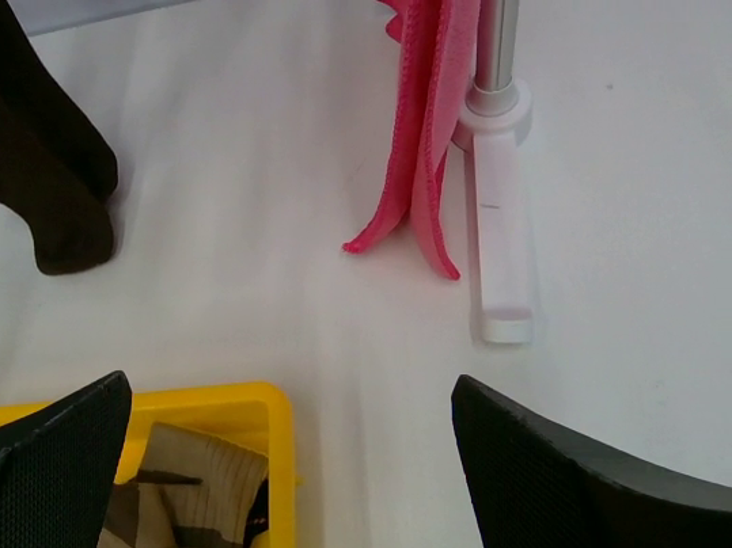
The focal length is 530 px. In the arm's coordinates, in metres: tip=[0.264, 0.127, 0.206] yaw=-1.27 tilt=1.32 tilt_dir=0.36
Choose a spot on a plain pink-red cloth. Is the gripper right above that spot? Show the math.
Plain pink-red cloth: pixel (435, 30)
Spot straight below the gripper: (375, 488)
Offset right in the picture ≈ 0.055 m
Offset up in the picture ≈ 0.148 m
Picture right, in the arm's axes = (cos(yaw), sin(yaw)) = (cos(-1.27), sin(-1.27)) = (0.296, -0.955)
Picture up, in the arm's axes = (-sin(yaw), cos(yaw)) = (0.955, 0.296)
Move = offset right × picture right + offset up × picture up = 0.055 × (0.296, -0.955) + 0.148 × (0.955, 0.296) = (0.158, -0.009) m
Goal = tip + move = (0.264, 0.127) + (0.158, -0.009) = (0.422, 0.118) m
Distance to move = √(0.158² + (-0.009)²) = 0.158 m
Lined up (within 0.02 m)? 0.158 ≥ 0.02, so no
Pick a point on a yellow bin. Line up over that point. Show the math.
Yellow bin: pixel (247, 414)
Spot straight below the gripper: (375, 488)
Offset right in the picture ≈ -0.067 m
Offset up in the picture ≈ 0.038 m
Picture right, in the arm's axes = (cos(yaw), sin(yaw)) = (cos(-1.27), sin(-1.27)) = (0.296, -0.955)
Picture up, in the arm's axes = (-sin(yaw), cos(yaw)) = (0.955, 0.296)
Move = offset right × picture right + offset up × picture up = -0.067 × (0.296, -0.955) + 0.038 × (0.955, 0.296) = (0.016, 0.075) m
Goal = tip + move = (0.264, 0.127) + (0.016, 0.075) = (0.280, 0.202) m
Distance to move = √(0.016² + 0.075²) = 0.077 m
Lined up before moving (within 0.02 m)? 0.077 ≥ 0.02, so no
